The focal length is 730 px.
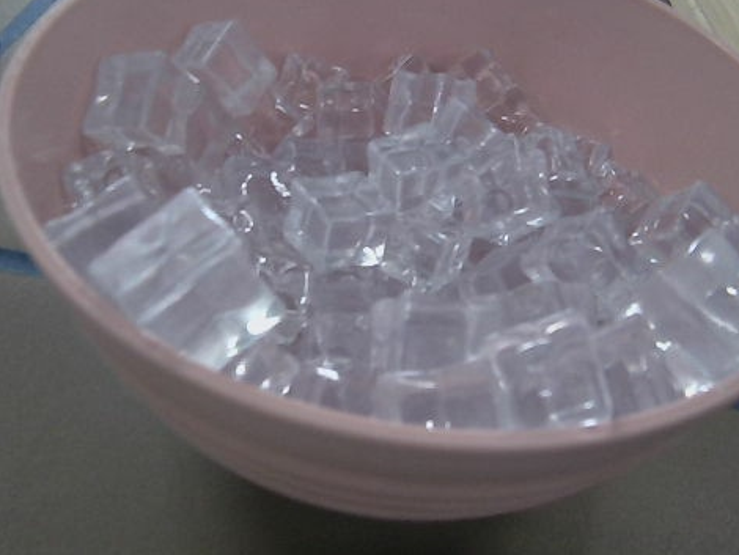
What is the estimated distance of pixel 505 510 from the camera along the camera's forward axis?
0.503ft

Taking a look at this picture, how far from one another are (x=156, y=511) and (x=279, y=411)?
0.338 ft

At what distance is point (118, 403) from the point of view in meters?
0.222

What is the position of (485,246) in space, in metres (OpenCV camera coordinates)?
(0.033, -0.009, 0.210)

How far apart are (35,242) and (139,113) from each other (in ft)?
0.257

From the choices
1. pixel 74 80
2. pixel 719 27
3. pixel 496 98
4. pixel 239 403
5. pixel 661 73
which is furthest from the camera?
pixel 719 27

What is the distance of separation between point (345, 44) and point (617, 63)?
0.309ft

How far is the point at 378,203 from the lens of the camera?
0.213 m

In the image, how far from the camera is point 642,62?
0.236m

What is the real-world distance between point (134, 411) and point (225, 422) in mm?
105

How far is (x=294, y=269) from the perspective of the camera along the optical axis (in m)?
0.202

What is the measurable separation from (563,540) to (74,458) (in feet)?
0.460

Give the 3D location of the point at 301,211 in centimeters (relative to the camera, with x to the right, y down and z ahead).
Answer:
(-1.9, -1.9, 20.9)

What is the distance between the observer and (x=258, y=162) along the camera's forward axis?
227mm

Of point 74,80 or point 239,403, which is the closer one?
point 239,403

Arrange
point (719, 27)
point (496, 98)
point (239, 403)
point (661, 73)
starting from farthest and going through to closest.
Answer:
point (719, 27) > point (496, 98) > point (661, 73) > point (239, 403)

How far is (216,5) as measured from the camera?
0.238 meters

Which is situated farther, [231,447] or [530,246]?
[530,246]

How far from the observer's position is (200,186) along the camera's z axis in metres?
0.217

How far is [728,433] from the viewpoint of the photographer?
23.8cm

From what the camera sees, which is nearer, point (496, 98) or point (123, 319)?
point (123, 319)

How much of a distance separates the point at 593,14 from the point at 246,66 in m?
0.117

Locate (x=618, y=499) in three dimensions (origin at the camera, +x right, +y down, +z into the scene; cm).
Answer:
(7.4, 6.6, 21.7)
